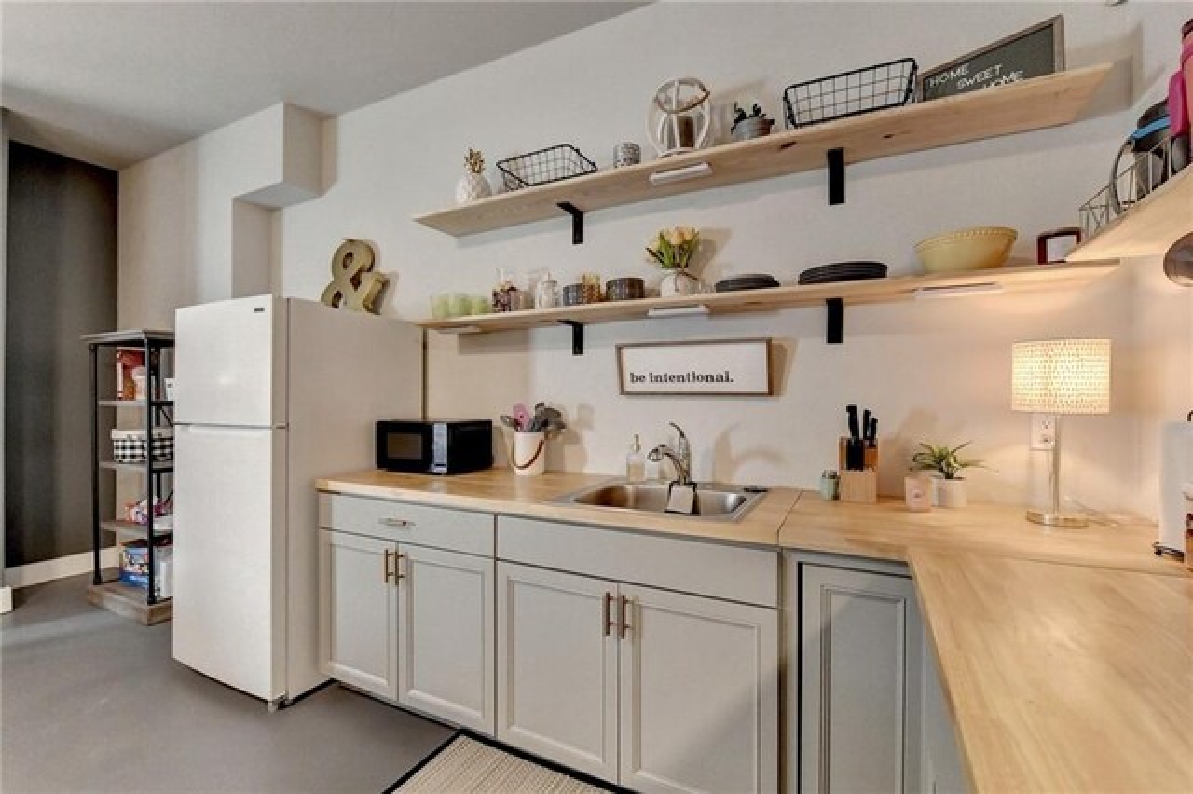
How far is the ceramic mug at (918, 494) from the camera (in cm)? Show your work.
Opposite edges: (918, 473), (918, 511)
Physical span ≈ 11.6 cm
Apparent span = 511 − 473 = 38 px
Focal length ≈ 510 px
Depth = focal length × physical span ÷ apparent span = 510 × 11.6 ÷ 38 = 155.7 cm
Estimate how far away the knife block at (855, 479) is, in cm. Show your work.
Opposite edges: (850, 438), (850, 502)
Physical span ≈ 20.7 cm
Apparent span = 502 − 438 = 64 px
Depth = focal length × physical span ÷ apparent span = 510 × 20.7 ÷ 64 = 165.0 cm
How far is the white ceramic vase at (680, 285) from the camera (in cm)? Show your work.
Opposite edges: (658, 285), (701, 283)
Physical span ≈ 16.4 cm
Apparent span = √((701 − 658)² + (285 − 283)²) = 43 px
Depth = focal length × physical span ÷ apparent span = 510 × 16.4 ÷ 43 = 194.5 cm
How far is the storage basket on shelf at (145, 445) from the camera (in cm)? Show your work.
Opposite edges: (111, 446), (173, 444)
Physical span ≈ 36.0 cm
Apparent span = √((173 − 111)² + (446 − 444)²) = 62 px
Depth = focal length × physical span ÷ apparent span = 510 × 36.0 ÷ 62 = 296.1 cm
